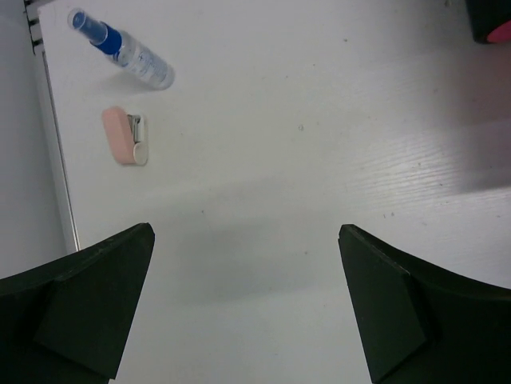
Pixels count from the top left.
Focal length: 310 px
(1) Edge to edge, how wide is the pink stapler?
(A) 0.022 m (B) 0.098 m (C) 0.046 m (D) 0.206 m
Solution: (C)
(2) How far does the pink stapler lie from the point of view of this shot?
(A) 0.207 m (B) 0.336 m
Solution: (B)
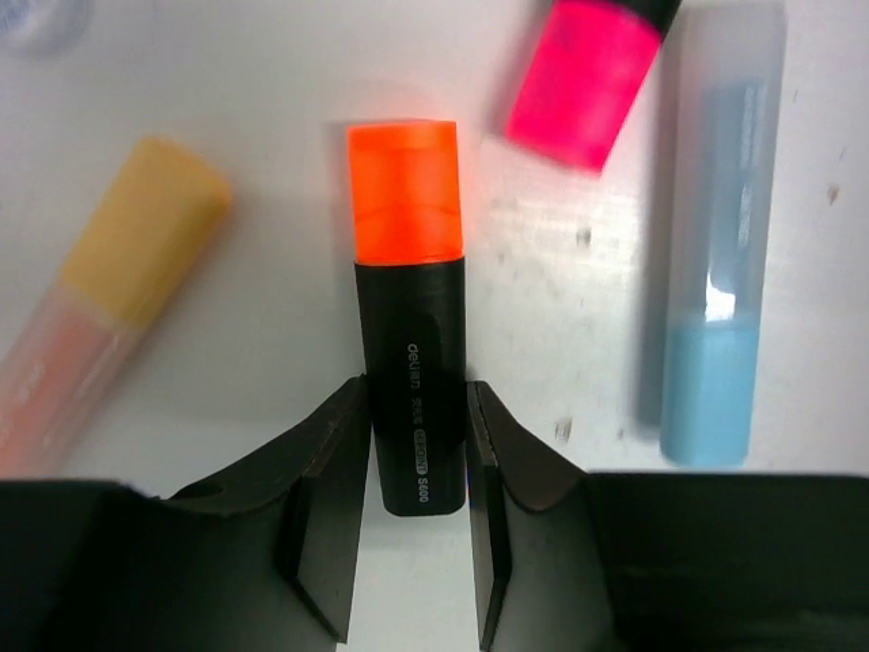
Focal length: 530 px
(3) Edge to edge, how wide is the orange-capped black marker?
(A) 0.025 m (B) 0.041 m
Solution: (A)
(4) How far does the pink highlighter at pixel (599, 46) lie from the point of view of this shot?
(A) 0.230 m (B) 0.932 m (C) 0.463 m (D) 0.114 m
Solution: (D)
